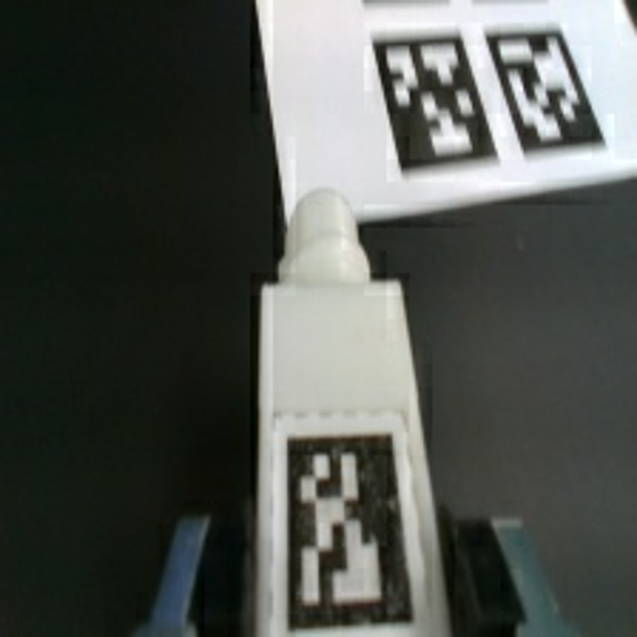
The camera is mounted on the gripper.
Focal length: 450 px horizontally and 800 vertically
**How do the marker board at (456, 98) and the black-and-white square tag at (336, 427) compare, which is closer to the camera?**
the black-and-white square tag

**Say how far the marker board at (456, 98) is from the black-and-white square tag at (336, 427).**
15.4 centimeters

**Can you tell how far the surface at (214, 140) is from the camera?**
17.9 centimeters

**how far away is the surface at (422, 254) from the camera in this shot**
17.8 centimeters

**Estimate the camera's range to the surface at (211, 177).**
17.3 centimeters

**Of the surface at (103, 399) and the surface at (615, 336), which has the smaller depth?**
the surface at (103, 399)

**Depth reading at the surface at (115, 524)?**
13.1 centimeters

**So how far away from us is the surface at (35, 410) in this picture?**
13.7 centimeters

